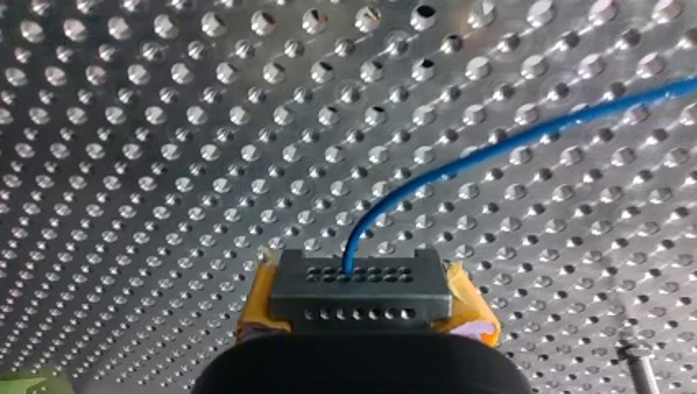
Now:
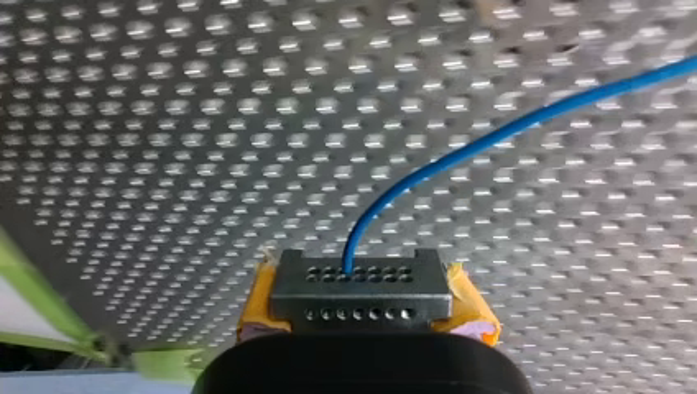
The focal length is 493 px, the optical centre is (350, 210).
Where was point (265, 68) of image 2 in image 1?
[25, 117]
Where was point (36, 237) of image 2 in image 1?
out of view
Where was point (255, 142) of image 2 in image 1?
[37, 183]
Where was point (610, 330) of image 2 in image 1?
hidden
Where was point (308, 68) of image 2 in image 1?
[63, 118]
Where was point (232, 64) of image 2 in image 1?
out of view
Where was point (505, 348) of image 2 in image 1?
hidden
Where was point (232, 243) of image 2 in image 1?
[44, 277]
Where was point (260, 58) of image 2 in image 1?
[18, 108]
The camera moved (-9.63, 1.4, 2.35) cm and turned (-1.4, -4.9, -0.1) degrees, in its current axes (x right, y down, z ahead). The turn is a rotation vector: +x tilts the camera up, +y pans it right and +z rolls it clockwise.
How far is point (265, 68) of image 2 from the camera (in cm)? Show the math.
Match in image 1: (25, 117)
Lens distortion: small
Without the rotation = (25, 117) rotated by (1.4, 4.9, 0.1) degrees = (81, 109)
Parallax in x = 81 - 265 = -184 px
Pixels from centre = 81 - 350 = -269 px
Depth = (focal length * move right - pixels from centre * move ahead) / parallax = (493 * (-9.63) - (-269) * 2.35) / (-184) = (-4747.59 - (-632.15)) / (-184) = -4115.44 / (-184) = 22.4 cm
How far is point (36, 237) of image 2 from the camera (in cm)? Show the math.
Match in image 1: out of view, so can't triangulate
Estimated depth ≈ 36.6 cm
